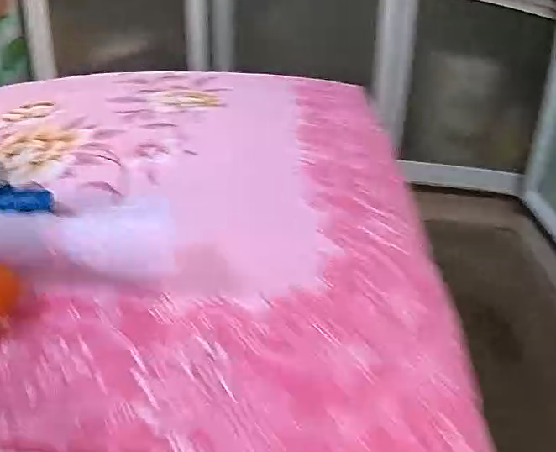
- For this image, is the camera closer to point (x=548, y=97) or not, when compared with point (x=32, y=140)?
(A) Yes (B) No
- B
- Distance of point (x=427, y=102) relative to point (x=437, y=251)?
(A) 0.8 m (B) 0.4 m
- B
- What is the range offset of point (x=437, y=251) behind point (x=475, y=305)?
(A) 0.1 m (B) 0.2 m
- B
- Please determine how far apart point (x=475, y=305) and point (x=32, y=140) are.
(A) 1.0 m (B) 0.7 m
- A
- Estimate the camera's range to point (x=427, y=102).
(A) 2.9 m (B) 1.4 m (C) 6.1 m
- B
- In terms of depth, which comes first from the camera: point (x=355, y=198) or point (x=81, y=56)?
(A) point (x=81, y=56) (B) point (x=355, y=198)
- B
